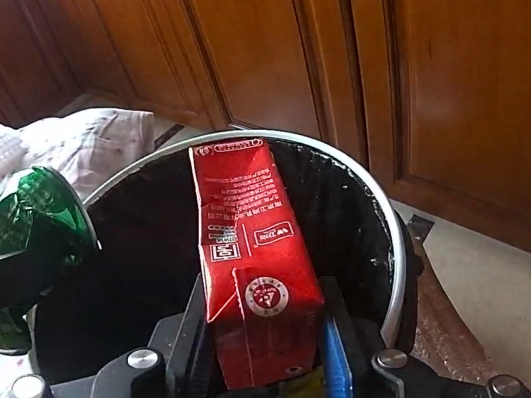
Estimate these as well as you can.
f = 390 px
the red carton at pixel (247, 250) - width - 2.9 cm
